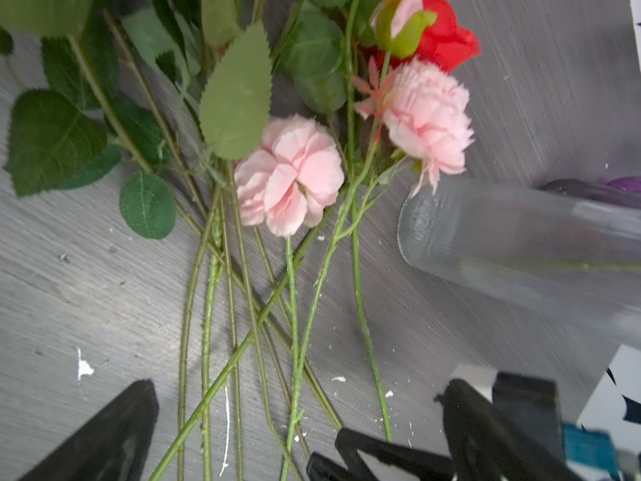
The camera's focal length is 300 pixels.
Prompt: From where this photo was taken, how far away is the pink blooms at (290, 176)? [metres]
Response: 0.166 metres.

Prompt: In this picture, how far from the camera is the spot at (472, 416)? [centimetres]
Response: 8.5 centimetres.

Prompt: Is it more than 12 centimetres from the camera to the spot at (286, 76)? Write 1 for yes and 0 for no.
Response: 1

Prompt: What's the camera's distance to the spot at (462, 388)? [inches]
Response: 3.6 inches.

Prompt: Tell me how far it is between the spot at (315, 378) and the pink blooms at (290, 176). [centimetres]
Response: 18.5 centimetres.

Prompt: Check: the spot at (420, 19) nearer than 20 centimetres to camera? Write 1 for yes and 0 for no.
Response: 1

